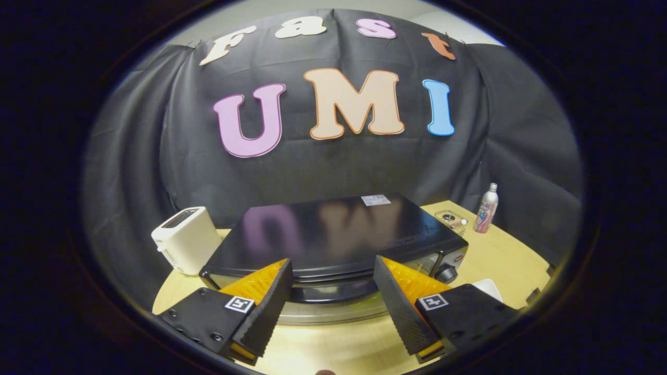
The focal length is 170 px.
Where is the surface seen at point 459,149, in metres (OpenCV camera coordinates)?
(0.569, -0.238, 0.622)

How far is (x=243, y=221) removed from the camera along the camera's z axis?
25.6cm

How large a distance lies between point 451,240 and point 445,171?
0.62m

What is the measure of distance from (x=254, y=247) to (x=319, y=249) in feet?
0.27

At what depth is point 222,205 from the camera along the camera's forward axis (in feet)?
1.83

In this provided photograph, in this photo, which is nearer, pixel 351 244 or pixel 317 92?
pixel 351 244

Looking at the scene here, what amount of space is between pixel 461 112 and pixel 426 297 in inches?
35.24

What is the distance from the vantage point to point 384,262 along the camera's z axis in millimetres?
126

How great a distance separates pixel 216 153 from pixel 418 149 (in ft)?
2.49

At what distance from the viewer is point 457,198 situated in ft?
2.38

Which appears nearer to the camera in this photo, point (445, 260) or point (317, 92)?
point (445, 260)

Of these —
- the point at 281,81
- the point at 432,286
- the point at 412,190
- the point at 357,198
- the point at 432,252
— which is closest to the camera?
the point at 432,286

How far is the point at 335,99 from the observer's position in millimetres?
472

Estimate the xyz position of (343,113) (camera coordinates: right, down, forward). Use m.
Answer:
(0.019, -0.301, 0.497)

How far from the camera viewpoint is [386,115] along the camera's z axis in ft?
1.72

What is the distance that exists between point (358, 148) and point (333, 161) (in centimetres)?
10.0

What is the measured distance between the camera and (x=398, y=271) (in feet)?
0.36

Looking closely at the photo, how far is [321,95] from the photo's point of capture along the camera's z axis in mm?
458

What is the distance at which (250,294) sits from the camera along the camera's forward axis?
0.08 m

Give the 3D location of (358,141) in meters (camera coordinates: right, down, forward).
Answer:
(0.070, -0.204, 0.548)

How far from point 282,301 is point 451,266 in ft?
0.65

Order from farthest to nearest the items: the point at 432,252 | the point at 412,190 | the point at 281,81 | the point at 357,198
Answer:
the point at 412,190 → the point at 281,81 → the point at 357,198 → the point at 432,252
